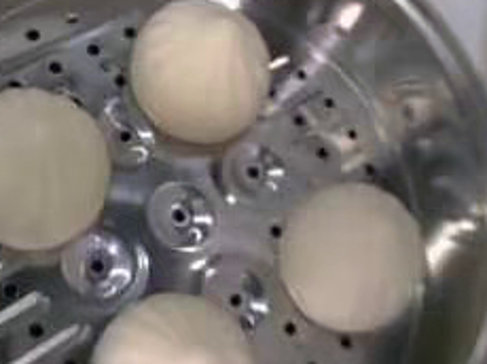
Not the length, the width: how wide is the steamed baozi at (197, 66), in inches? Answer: It measures about 2.8 in.
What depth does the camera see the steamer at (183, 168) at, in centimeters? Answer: 37.0 cm or so.
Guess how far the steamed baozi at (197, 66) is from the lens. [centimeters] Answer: Approximately 34.4 cm.
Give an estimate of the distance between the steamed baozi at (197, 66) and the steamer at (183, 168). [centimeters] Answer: ~5.3 cm
